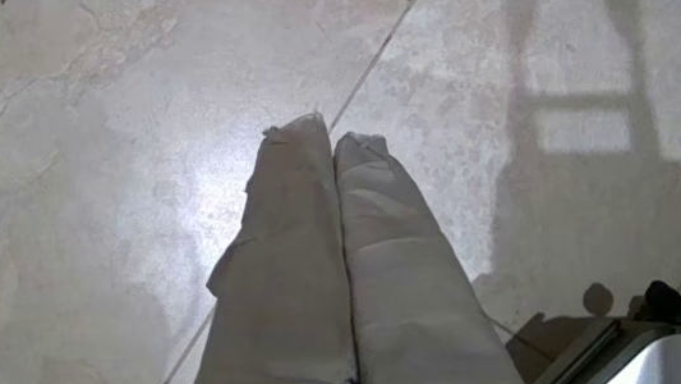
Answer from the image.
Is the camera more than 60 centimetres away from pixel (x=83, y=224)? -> Yes
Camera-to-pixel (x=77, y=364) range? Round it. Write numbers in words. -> Seventy-two centimetres
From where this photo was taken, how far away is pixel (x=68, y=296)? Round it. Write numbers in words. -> Seventy-two centimetres
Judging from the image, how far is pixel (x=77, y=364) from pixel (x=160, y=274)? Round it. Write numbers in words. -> Eleven centimetres
